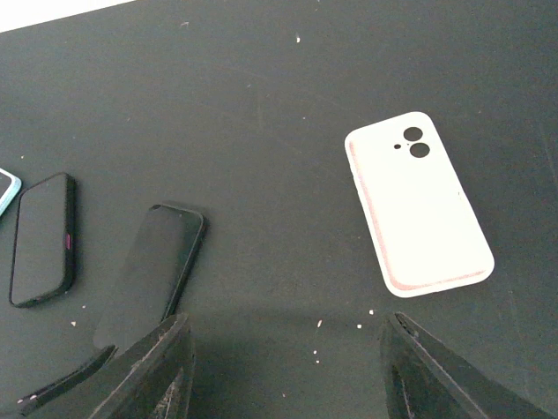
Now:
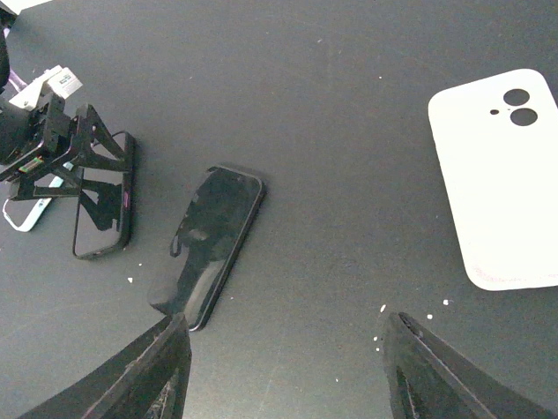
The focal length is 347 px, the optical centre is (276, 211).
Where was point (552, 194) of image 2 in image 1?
[444, 213]
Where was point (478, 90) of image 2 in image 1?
[383, 128]
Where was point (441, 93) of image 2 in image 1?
[355, 131]
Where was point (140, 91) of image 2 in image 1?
[76, 132]
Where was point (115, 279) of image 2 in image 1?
[57, 325]
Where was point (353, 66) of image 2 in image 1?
[279, 108]
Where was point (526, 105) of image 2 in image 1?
[421, 140]
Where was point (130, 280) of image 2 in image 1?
[73, 323]
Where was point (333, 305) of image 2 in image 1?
[276, 326]
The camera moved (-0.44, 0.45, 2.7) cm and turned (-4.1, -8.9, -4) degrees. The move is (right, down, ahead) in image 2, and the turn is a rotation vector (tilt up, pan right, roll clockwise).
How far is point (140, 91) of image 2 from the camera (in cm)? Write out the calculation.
Same point in image 1: (76, 132)
Lens distortion: small
Corrected for the turn = (76, 132) rotated by (4.1, 8.9, 4) degrees = (146, 101)
Parallax in y = 101 − 91 = 10 px
Pixels from centre = 101 − 211 = -110 px
Depth = (focal length × move down − pixels from centre × move ahead) / parallax = (347 × 0.45 − (-110) × 2.7) / 10 = (156.15 − (-297)) / 10 = 453.15 / 10 = 45.3 cm
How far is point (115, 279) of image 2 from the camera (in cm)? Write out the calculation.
Same point in image 1: (57, 325)
Lens distortion: small
Corrected for the turn = (57, 325) rotated by (4.1, 8.9, 4) degrees = (124, 278)
Parallax in x = 124 − 115 = 9 px, too small to triangulate
Estimated depth ≈ 35.5 cm
